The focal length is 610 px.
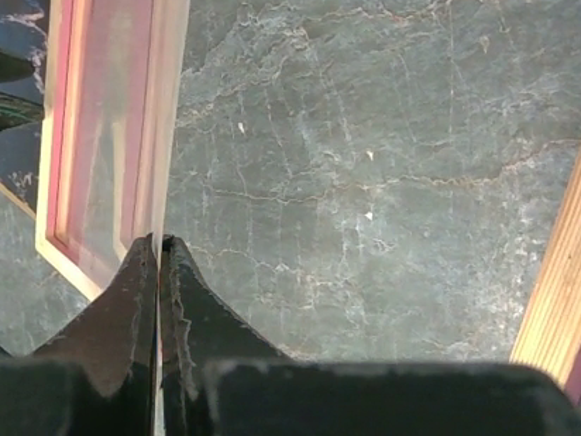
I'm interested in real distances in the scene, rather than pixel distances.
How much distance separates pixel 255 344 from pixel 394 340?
0.174 m

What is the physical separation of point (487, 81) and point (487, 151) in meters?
0.023

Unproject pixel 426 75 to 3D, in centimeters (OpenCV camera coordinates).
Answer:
(4.7, -5.1, 22.7)

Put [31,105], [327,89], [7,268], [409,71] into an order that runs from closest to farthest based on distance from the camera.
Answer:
[409,71], [327,89], [31,105], [7,268]

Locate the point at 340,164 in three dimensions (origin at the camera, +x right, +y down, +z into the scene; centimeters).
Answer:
(1.9, -2.2, 25.7)

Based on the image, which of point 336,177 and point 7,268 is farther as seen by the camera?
point 7,268

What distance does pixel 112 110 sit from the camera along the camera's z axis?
0.359 m

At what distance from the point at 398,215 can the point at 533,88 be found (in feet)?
0.212

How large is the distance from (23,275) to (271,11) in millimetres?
341

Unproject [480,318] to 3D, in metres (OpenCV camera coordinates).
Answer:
(0.063, 0.034, 0.227)

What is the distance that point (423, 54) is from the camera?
0.746ft

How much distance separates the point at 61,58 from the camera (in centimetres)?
37.8

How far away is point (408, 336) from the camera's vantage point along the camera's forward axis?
247 mm

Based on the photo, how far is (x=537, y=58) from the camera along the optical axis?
0.668 feet

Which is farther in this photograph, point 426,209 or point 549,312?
point 426,209

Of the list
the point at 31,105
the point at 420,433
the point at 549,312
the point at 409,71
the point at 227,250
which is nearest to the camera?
the point at 420,433

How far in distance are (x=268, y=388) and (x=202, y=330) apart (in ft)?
0.181

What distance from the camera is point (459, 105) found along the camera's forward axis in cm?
22.2

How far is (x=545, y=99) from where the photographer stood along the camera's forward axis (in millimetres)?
204

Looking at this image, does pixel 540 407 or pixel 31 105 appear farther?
pixel 31 105

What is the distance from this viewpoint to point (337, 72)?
0.827 ft

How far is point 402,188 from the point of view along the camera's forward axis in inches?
9.46

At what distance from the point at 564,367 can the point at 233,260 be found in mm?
154
